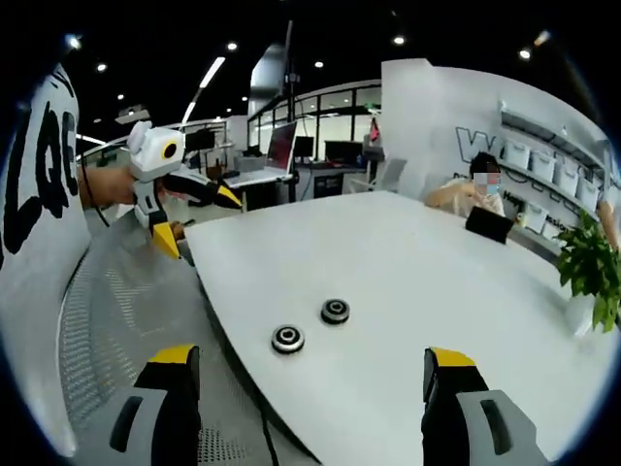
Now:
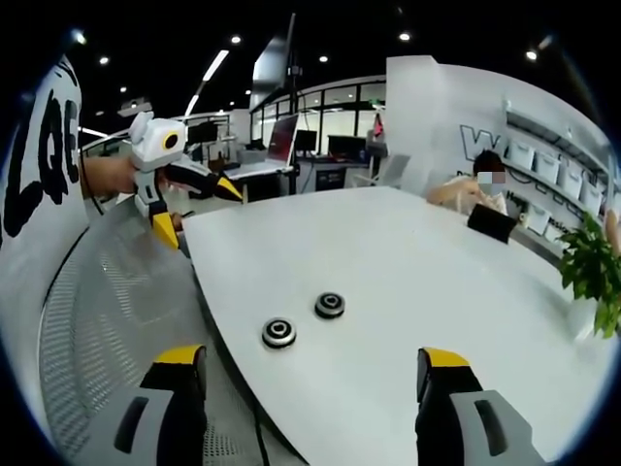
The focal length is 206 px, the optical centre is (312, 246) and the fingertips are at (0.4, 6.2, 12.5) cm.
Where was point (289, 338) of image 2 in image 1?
[297, 344]
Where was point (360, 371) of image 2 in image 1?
[367, 374]
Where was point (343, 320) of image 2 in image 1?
[348, 326]
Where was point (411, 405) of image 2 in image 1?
[418, 405]
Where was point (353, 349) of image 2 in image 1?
[359, 353]
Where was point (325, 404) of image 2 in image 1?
[335, 407]
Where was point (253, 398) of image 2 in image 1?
[263, 402]
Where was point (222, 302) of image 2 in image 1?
[228, 310]
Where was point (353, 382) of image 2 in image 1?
[361, 385]
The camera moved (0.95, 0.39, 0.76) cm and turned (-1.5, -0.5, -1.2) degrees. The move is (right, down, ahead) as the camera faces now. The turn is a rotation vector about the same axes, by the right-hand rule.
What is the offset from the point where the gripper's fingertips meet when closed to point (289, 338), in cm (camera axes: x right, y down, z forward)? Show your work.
Same point in image 1: (297, 344)
Lens distortion: small
With the camera's turn undone = (297, 344) rotated by (1.5, 0.5, 1.2) degrees = (297, 337)
Disparity in x = 297 − 289 = 8 px, too small to triangulate
Estimated depth ≈ 22.8 cm
Right of the camera ≈ -2.8 cm
Down from the camera ≈ 11.0 cm
Offset = (right, down, depth) − fingertips = (-2.8, 11.0, 22.8) − (0.4, 6.2, 12.5) = (-3.2, 4.8, 10.3) cm
Between the fingers? no
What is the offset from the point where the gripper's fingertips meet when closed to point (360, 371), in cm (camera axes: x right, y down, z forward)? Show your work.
Same point in image 1: (367, 374)
Lens distortion: too large to triangulate
Estimated depth ≈ 20.8 cm
Right of the camera ≈ 5.7 cm
Down from the camera ≈ 14.8 cm
Offset = (right, down, depth) − fingertips = (5.7, 14.8, 20.8) − (0.4, 6.2, 12.5) = (5.3, 8.6, 8.3) cm
Between the fingers? no
